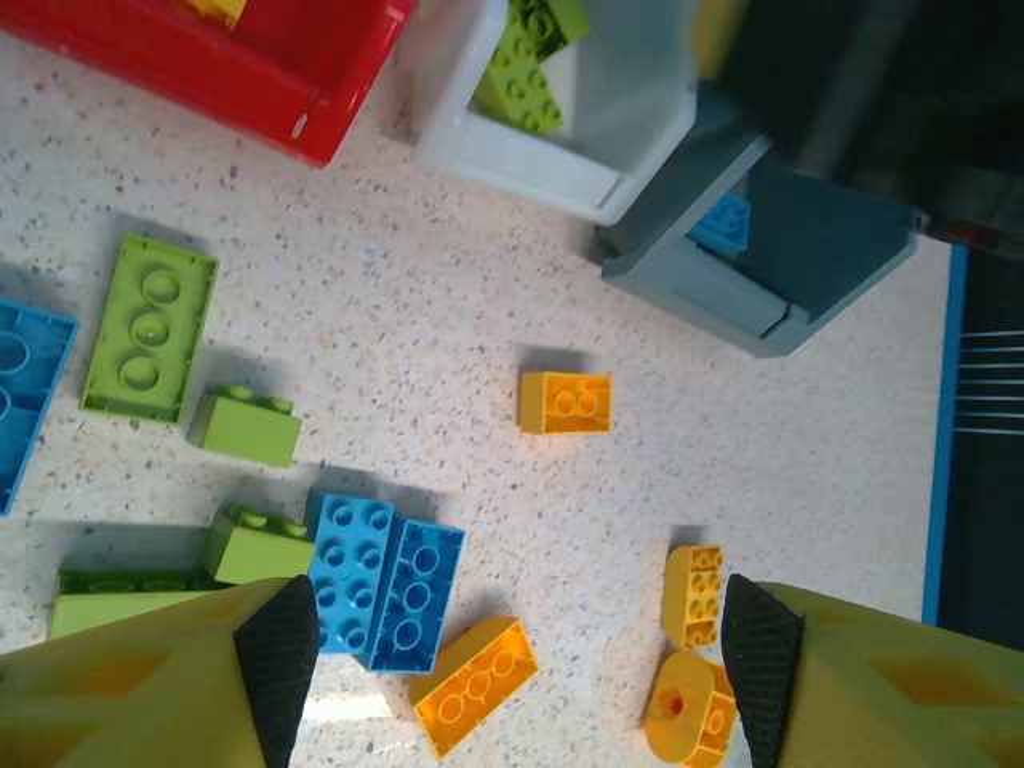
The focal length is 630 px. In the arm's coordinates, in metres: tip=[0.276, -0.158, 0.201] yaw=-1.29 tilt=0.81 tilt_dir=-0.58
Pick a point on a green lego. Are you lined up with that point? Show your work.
Green lego: at (162, 287)
Spot straight below the gripper: (221, 479)
Gap right in the image ≈ -0.024 m
Gap up in the image ≈ 0.073 m
Image right, in the arm's axes = (cos(yaw), sin(yaw)) = (cos(-1.29), sin(-1.29)) = (0.277, -0.961)
Image up, in the arm's axes = (-sin(yaw), cos(yaw)) = (0.961, 0.277)
Move = gap right · image right + gap up · image up = -0.024 · (0.277, -0.961) + 0.073 · (0.961, 0.277) = (0.064, 0.043) m
Target = tip + move = (0.276, -0.158) + (0.064, 0.043) = (0.340, -0.115) m
Distance to move = √(0.064² + 0.043²) = 0.077 m
Lined up (within 0.02 m)? 0.077 ≥ 0.02, so no
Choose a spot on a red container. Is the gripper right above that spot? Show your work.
Red container: at (285, 79)
Spot straight below the gripper: (221, 479)
Gap right in the image ≈ 0.008 m
Gap up in the image ≈ 0.144 m
Image right, in the arm's axes = (cos(yaw), sin(yaw)) = (cos(-1.29), sin(-1.29)) = (0.277, -0.961)
Image up, in the arm's axes = (-sin(yaw), cos(yaw)) = (0.961, 0.277)
Move = gap right · image right + gap up · image up = 0.008 · (0.277, -0.961) + 0.144 · (0.961, 0.277) = (0.141, 0.032) m
Target = tip + move = (0.276, -0.158) + (0.141, 0.032) = (0.417, -0.126) m
Distance to move = √(0.141² + 0.032²) = 0.145 m
Lined up (within 0.02 m)? 0.145 ≥ 0.02, so no
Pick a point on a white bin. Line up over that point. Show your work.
White bin: at (624, 84)
Spot straight below the gripper: (221, 479)
Gap right in the image ≈ 0.181 m
Gap up in the image ≈ 0.195 m
Image right, in the arm's axes = (cos(yaw), sin(yaw)) = (cos(-1.29), sin(-1.29)) = (0.277, -0.961)
Image up, in the arm's axes = (-sin(yaw), cos(yaw)) = (0.961, 0.277)
Move = gap right · image right + gap up · image up = 0.181 · (0.277, -0.961) + 0.195 · (0.961, 0.277) = (0.238, -0.120) m
Target = tip + move = (0.276, -0.158) + (0.238, -0.120) = (0.514, -0.278) m
Distance to move = √(0.238² + (-0.120)²) = 0.267 m
Lined up already (within 0.02 m)? 0.267 ≥ 0.02, so no
